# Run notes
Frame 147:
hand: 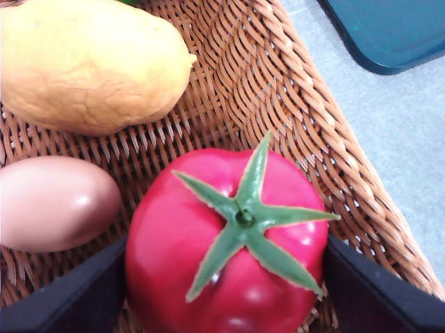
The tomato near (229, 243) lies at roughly 92 mm from the camera.
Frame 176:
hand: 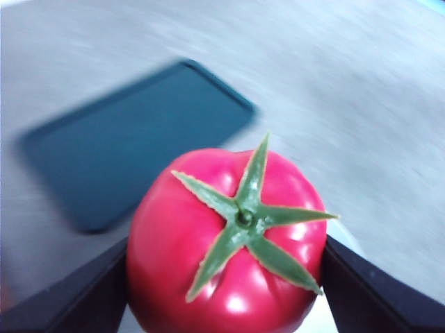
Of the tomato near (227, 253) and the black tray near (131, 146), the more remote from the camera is the black tray.
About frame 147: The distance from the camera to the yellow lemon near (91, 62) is 135 mm.
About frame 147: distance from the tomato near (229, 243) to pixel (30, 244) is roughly 99 mm
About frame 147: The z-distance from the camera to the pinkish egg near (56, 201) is 137 mm.
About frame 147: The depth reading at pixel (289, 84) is 148 mm.
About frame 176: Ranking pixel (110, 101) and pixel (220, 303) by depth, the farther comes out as pixel (110, 101).
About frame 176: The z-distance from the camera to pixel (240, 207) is 109 mm.
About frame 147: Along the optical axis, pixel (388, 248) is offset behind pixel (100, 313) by 27 mm.
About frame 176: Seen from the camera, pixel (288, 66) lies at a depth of 534 mm.
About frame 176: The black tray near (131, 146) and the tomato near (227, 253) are 307 mm apart.
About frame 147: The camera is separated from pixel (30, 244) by 139 mm.
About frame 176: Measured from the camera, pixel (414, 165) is 438 mm away.
